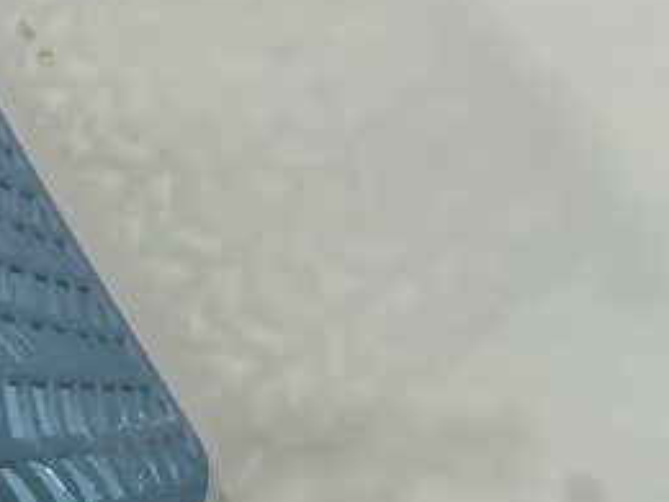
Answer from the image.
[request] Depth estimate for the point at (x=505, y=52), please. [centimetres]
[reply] It's about 25.8 cm away.
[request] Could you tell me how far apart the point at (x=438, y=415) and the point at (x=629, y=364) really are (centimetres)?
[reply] About 5.3 cm.
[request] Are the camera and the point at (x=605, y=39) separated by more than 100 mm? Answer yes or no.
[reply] yes
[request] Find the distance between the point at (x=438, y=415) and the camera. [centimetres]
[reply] Its depth is about 24.8 cm.
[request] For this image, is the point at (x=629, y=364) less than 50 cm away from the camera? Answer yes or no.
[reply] yes
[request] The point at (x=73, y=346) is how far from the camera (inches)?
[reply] The camera is 9.0 in from the point at (x=73, y=346).
